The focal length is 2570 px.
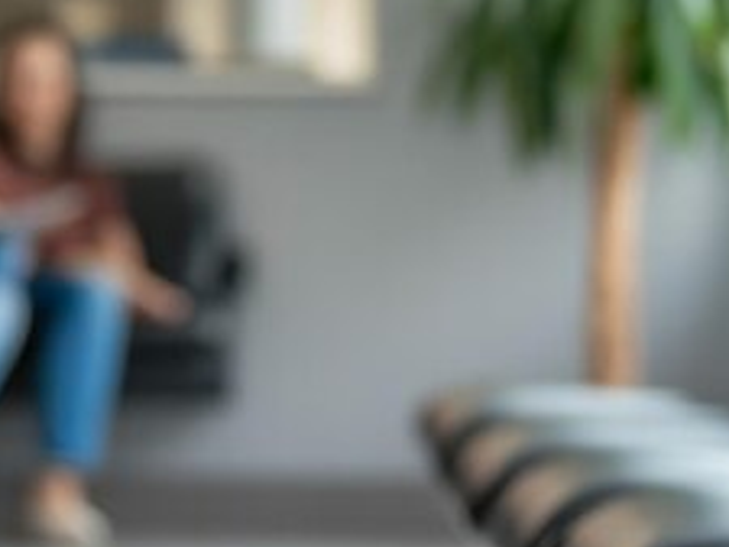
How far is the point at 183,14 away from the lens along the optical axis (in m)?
7.18

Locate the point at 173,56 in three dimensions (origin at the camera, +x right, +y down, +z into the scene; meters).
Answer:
(-0.53, -0.60, 7.21)

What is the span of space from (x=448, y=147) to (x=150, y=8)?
2.99 ft

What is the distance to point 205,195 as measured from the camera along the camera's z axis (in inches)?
276

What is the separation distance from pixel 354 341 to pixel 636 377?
862mm

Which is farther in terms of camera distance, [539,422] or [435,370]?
[435,370]

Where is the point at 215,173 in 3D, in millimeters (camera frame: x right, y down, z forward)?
(-413, -280, 7214)

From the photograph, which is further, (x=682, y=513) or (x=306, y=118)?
(x=306, y=118)

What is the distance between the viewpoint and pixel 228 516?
7.04 m

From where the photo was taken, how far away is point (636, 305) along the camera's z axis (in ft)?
23.4

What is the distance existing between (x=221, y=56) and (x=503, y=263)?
0.97 metres

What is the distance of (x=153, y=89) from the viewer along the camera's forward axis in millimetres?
7240

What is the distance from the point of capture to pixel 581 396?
4.73 m

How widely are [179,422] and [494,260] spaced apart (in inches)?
38.7

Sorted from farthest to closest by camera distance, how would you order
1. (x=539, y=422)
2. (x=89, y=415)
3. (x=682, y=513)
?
1. (x=89, y=415)
2. (x=539, y=422)
3. (x=682, y=513)

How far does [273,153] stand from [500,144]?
634 mm

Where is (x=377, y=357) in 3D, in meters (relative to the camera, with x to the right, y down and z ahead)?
(0.04, 0.24, 7.23)

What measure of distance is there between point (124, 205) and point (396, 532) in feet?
3.78

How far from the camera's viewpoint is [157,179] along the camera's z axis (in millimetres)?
7031

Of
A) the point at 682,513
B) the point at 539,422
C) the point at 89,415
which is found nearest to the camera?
the point at 682,513

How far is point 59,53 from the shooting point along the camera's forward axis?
676 centimetres

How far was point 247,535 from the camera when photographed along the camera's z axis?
21.6 ft
